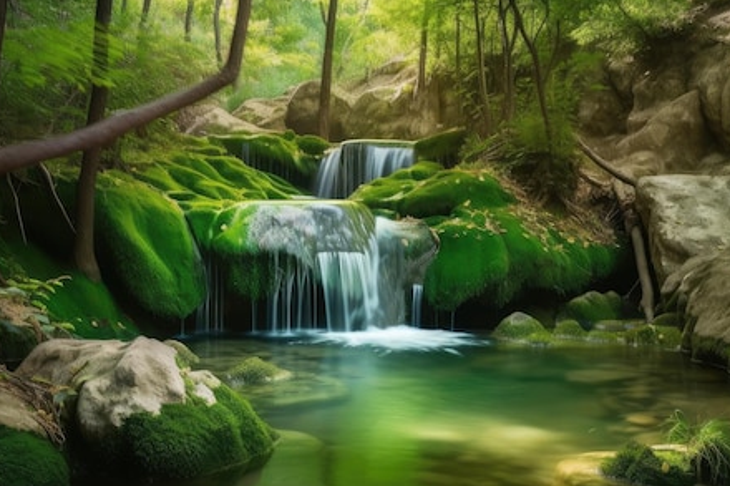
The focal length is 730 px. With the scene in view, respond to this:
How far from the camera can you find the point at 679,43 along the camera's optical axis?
18.4 meters

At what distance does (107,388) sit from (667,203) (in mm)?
11170

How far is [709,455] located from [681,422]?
1.95ft

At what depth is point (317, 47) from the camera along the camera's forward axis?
125ft

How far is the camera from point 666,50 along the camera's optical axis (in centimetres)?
1866

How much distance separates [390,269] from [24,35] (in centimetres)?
795

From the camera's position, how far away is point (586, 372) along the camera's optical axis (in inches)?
346

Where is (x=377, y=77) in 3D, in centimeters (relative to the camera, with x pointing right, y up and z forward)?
(49, 644, 2842)

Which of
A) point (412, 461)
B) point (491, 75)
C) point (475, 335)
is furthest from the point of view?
point (491, 75)

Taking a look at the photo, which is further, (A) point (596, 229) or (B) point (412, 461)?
(A) point (596, 229)

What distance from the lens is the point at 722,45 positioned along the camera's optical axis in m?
17.2

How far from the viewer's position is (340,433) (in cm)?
603

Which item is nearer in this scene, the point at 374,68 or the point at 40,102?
the point at 40,102

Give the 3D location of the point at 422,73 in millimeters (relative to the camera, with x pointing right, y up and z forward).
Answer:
(1763, 5203, 22491)

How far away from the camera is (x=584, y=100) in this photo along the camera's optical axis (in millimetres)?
20088

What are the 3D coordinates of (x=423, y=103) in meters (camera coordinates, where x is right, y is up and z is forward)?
(1.88, 4.45, 23.34)

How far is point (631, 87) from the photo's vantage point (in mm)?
19401

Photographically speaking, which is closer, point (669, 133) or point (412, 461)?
point (412, 461)

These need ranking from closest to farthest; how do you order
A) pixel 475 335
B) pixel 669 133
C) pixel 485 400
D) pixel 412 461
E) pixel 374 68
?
pixel 412 461 → pixel 485 400 → pixel 475 335 → pixel 669 133 → pixel 374 68

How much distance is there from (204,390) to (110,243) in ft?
18.9

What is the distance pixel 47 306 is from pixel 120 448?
4.66 metres

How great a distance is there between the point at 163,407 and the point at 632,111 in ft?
56.7

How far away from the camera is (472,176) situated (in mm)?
14718
